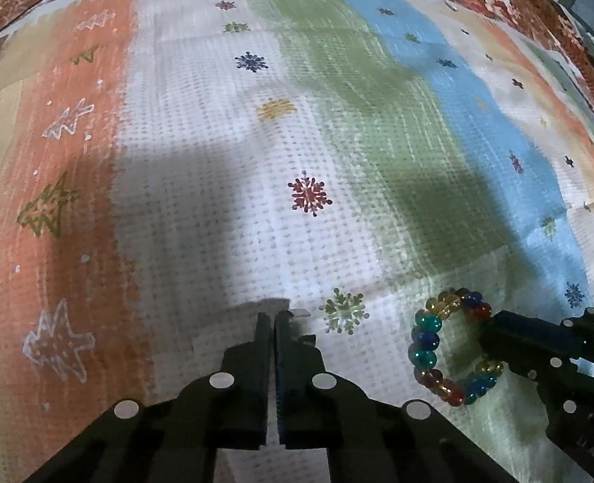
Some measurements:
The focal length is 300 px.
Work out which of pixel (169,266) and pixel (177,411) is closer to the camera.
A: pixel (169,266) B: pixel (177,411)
B
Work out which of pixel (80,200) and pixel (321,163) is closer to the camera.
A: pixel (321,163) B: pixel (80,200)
B
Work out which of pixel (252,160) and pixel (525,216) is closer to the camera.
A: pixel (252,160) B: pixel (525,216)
A
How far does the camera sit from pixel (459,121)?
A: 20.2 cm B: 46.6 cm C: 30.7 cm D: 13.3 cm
A
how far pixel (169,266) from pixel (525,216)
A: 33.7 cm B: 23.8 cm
B
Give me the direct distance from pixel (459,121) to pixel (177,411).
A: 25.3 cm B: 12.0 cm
A
